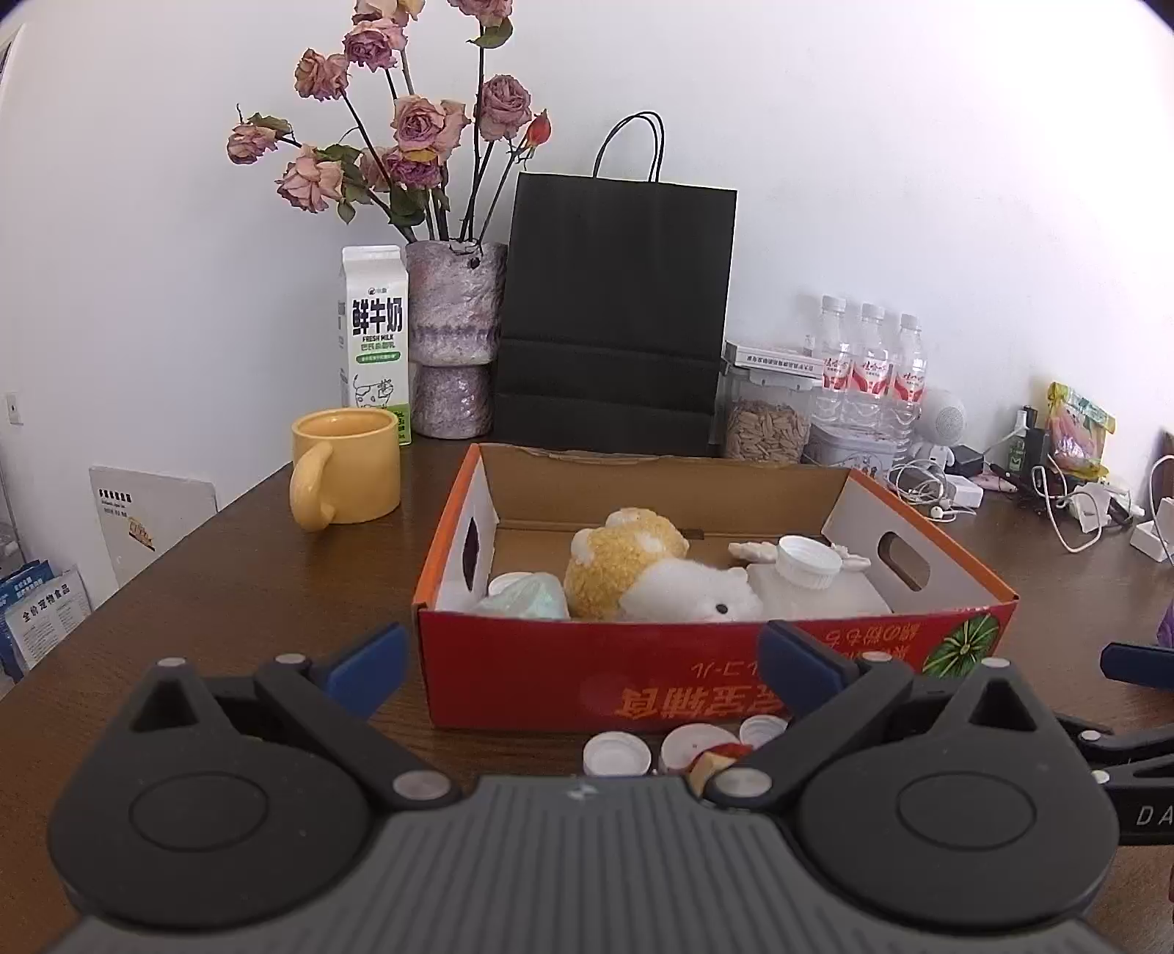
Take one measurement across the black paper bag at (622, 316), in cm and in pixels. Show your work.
Physical size: about 25.4 cm
Opposite edges: (501, 307), (724, 324)
Apparent size = sqrt((724 - 501)^2 + (324 - 307)^2) = 224 px
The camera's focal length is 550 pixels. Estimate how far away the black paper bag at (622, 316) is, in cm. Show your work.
Distance from the camera = focal length * physical size / apparent size = 550 * 25.4 / 224 = 62.4 cm
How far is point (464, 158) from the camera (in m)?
0.611
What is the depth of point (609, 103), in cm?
59.2
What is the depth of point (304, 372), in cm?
75.0
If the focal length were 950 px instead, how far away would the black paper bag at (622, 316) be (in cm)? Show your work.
Distance from the camera = focal length * physical size / apparent size = 950 * 25.4 / 224 = 107.7 cm
